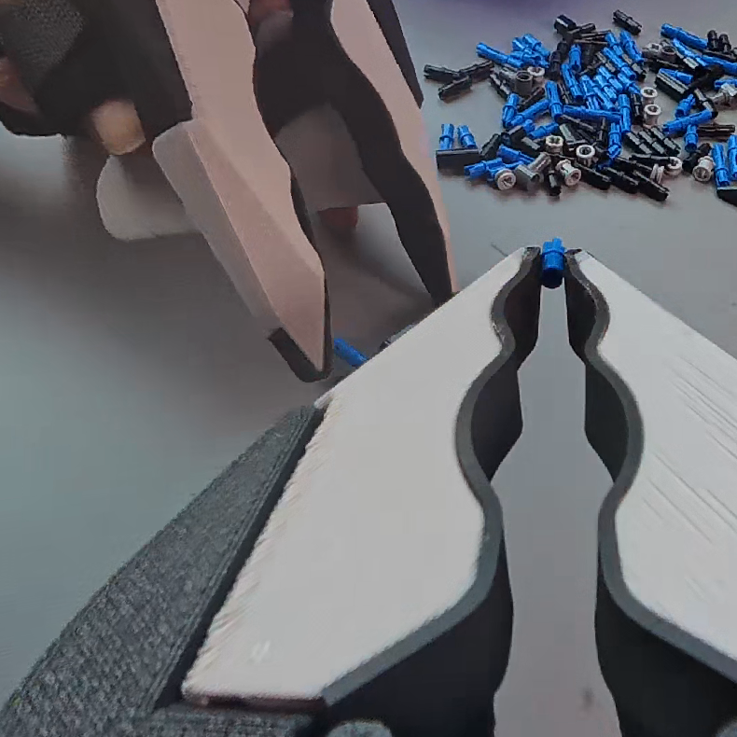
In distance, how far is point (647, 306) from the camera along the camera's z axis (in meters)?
0.108

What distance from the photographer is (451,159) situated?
0.283 m

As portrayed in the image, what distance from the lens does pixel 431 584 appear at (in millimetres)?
74

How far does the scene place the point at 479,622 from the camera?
71 millimetres

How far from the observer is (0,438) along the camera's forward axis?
0.236 m

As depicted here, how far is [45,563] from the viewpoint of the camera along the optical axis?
0.213 meters

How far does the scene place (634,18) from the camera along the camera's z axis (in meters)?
0.342

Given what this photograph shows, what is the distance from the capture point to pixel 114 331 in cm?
25.5
